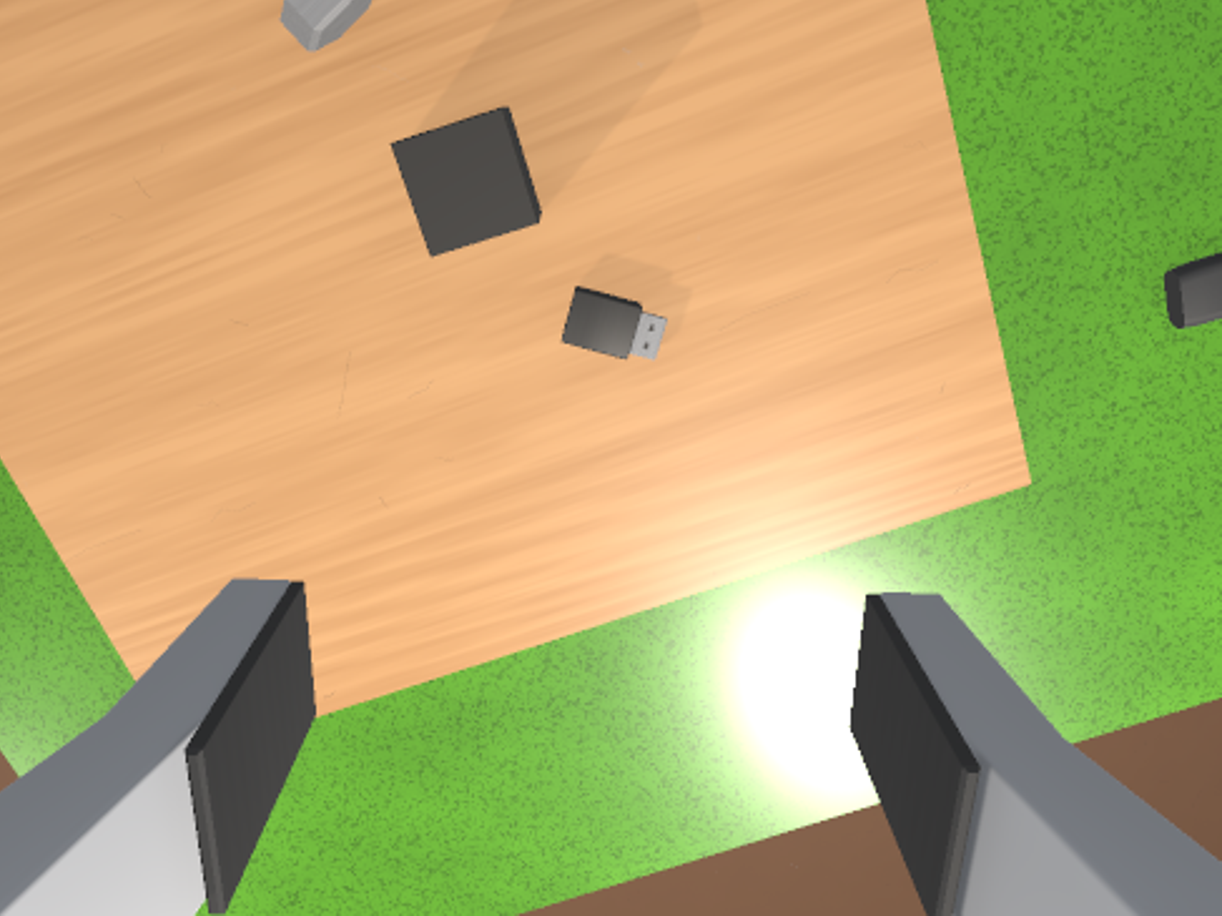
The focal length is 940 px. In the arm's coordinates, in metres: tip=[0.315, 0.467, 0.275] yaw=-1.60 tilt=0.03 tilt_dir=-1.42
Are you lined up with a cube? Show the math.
Cube: pixel (467, 181)
Where the gripper would land: (571, 307)
Error right in the picture ≈ -0.030 m
Error up in the picture ≈ 0.040 m
Picture right, in the arm's axes = (cos(yaw), sin(yaw)) = (cos(-1.60), sin(-1.60)) = (-0.029, -1.000)
Picture up, in the arm's axes = (-sin(yaw), cos(yaw)) = (1.000, -0.029)
Move = error right × picture right + error up × picture up = -0.030 × (-0.029, -1.000) + 0.040 × (1.000, -0.029) = (0.041, 0.029) m
New position = tip + move = (0.315, 0.467) + (0.041, 0.029) = (0.356, 0.496) m
Distance to move = √(0.041² + 0.029²) = 0.050 m
Lined up (within 0.02 m)? 0.050 ≥ 0.02, so no
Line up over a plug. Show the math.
Plug: pixel (613, 324)
Where the gripper would land: (571, 307)
Error right in the picture ≈ 0.013 m
Error up in the picture ≈ -0.006 m
Picture right, in the arm's axes = (cos(yaw), sin(yaw)) = (cos(-1.60), sin(-1.60)) = (-0.029, -1.000)
Picture up, in the arm's axes = (-sin(yaw), cos(yaw)) = (1.000, -0.029)
Move = error right × picture right + error up × picture up = 0.013 × (-0.029, -1.000) + (-0.006) × (1.000, -0.029) = (-0.006, -0.013) m
New position = tip + move = (0.315, 0.467) + (-0.006, -0.013) = (0.309, 0.454) m
Distance to move = √((-0.006)² + (-0.013)²) = 0.014 m
Lined up to begin with (within 0.02 m)? 0.014 < 0.02, so yes
